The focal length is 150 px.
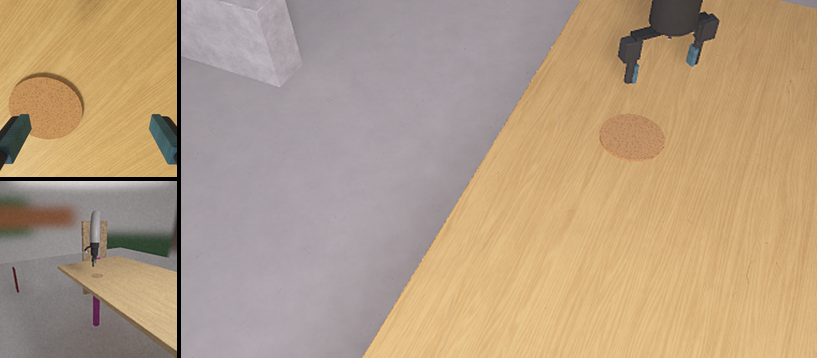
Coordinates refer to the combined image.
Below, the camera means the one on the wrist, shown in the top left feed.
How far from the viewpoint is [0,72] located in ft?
0.554

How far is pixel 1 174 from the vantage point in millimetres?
239

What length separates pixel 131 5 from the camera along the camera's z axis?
142mm

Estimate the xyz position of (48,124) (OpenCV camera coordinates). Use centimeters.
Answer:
(-5.2, 4.7, 19.4)

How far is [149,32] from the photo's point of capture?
0.152 metres

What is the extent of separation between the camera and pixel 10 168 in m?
0.233

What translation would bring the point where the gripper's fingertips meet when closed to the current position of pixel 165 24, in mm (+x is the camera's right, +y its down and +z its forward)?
(75, -87, 42)

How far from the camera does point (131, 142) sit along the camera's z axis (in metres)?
0.213

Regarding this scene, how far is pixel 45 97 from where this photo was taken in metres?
0.178

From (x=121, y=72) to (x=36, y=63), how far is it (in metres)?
0.095

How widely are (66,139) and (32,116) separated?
5.8 cm

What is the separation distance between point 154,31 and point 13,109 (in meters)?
0.183

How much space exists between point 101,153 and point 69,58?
14.6 cm

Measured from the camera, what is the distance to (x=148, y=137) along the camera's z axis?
0.686 feet

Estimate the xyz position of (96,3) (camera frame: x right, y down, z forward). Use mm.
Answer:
(7, -80, 141)

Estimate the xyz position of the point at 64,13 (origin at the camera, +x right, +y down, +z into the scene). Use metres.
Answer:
(-0.023, -0.072, 0.144)

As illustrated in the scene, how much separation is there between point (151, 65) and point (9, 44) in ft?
0.504

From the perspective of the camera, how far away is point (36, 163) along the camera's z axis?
0.751 ft

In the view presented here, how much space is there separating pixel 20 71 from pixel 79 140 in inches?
4.70
